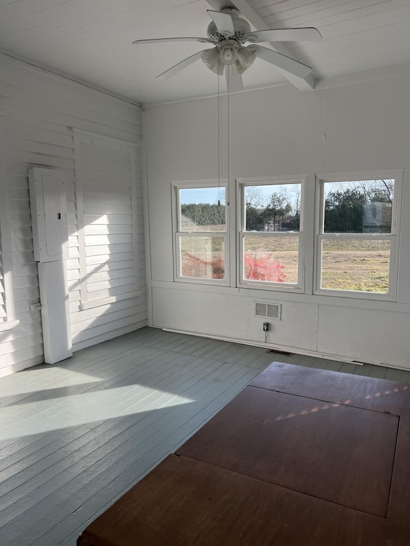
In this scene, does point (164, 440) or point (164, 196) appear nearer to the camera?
point (164, 440)

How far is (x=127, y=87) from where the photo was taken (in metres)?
4.52

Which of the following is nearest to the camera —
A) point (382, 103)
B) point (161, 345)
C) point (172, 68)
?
point (172, 68)

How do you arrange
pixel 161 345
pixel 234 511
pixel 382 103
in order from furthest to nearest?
1. pixel 161 345
2. pixel 382 103
3. pixel 234 511

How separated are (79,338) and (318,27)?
387 centimetres

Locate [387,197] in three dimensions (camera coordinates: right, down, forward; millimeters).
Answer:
(1828, -755, 3924)

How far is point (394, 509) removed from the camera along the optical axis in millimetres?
1179

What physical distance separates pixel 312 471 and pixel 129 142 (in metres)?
4.59

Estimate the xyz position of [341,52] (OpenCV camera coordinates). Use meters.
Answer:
(1.20, -1.94, 3.45)

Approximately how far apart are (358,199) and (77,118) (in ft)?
10.4

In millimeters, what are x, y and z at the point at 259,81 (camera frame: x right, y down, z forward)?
(596, -2085, 4273)

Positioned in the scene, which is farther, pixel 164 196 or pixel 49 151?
pixel 164 196

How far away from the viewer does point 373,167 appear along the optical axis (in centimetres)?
391

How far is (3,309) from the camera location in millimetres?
3707

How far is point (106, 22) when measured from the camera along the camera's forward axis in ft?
9.71

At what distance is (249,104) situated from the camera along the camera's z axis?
4.49 m

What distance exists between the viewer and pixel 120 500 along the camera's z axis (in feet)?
4.13

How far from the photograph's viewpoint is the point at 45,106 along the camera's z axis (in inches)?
158

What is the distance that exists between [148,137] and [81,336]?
272 centimetres

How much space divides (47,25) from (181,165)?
2262mm

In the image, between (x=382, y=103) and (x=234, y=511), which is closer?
(x=234, y=511)

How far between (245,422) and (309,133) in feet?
11.2

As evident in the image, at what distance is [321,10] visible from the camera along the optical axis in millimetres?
2750
